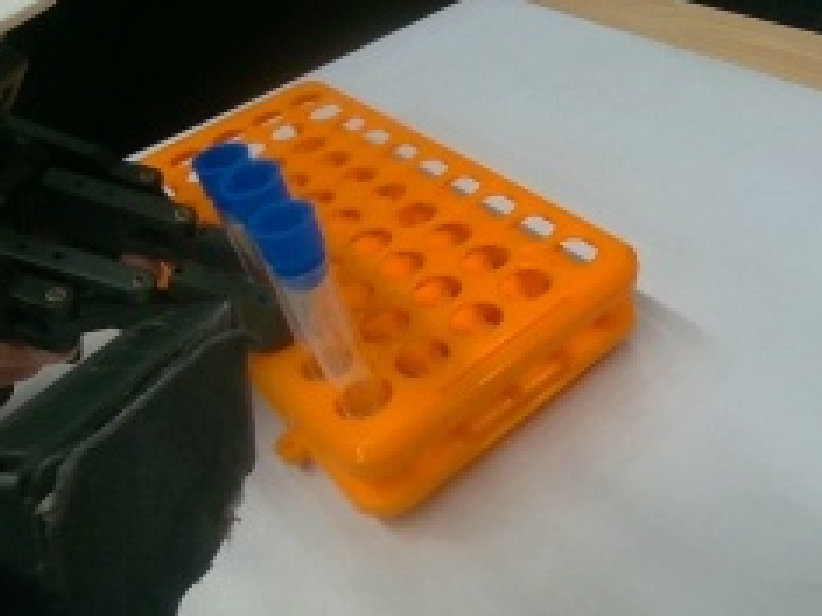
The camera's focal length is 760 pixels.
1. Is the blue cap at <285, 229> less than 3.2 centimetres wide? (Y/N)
Y.
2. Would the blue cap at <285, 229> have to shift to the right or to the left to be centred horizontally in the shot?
Right.
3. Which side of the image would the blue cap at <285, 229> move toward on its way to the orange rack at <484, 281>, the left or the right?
Right.
